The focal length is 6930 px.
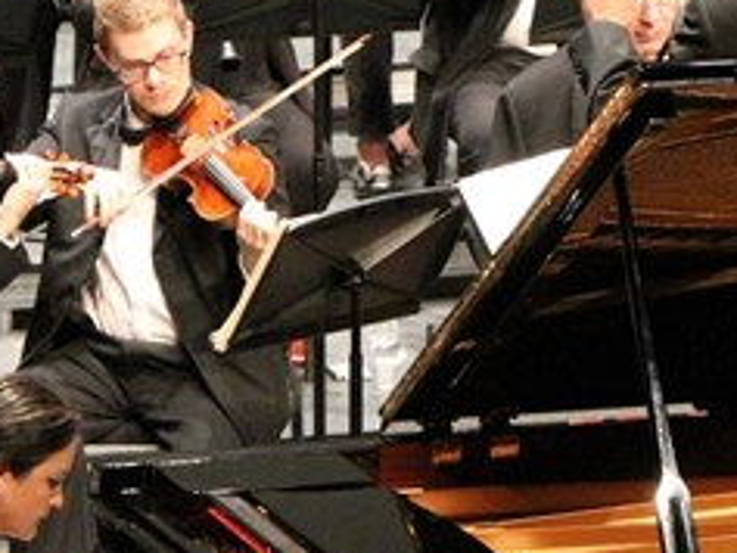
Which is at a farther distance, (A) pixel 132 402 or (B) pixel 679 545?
(A) pixel 132 402

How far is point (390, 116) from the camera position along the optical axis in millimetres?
17428

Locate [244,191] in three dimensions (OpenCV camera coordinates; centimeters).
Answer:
(-24, -17, 1347)

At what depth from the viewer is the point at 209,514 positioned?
33.1ft

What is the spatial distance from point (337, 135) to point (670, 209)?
28.8ft

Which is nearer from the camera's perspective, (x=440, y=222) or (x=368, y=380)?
(x=440, y=222)

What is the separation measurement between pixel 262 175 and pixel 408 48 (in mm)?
6198

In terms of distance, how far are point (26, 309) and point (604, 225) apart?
704 cm

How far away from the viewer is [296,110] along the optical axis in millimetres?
15970

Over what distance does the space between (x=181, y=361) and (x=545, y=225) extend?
14.1ft

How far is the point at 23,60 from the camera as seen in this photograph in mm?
14823

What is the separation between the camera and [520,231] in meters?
9.29

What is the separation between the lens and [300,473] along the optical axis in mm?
10336

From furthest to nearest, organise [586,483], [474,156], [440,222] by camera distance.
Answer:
[474,156] > [440,222] > [586,483]

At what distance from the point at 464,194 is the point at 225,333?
82 centimetres

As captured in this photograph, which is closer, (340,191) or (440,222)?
(440,222)

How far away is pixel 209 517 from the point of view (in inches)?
396

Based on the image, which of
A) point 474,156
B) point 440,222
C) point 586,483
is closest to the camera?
point 586,483

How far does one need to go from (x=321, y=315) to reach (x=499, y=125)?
0.94m

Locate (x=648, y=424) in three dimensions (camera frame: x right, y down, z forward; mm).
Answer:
(414, 219, 10251)

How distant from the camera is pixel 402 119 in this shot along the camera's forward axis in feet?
60.7

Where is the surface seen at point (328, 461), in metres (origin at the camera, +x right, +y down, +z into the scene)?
(-0.06, 0.28, 10.45)

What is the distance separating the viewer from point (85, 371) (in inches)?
536
